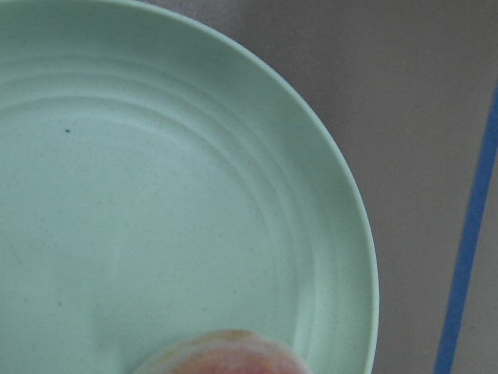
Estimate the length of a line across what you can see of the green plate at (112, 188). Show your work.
Actual size ≈ 14.3 cm
Edges: (130, 1), (130, 371)
Size in the image = 371 - 1 = 370 px
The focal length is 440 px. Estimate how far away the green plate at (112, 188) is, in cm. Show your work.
Distance = focal length * actual size / size in the image = 440 * 14.3 / 370 = 17.0 cm
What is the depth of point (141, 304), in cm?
18.2
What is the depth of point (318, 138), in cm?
17.7
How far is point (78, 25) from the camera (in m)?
0.159
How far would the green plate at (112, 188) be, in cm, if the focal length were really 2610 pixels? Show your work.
Distance = focal length * actual size / size in the image = 2610 * 14.3 / 370 = 100.9 cm
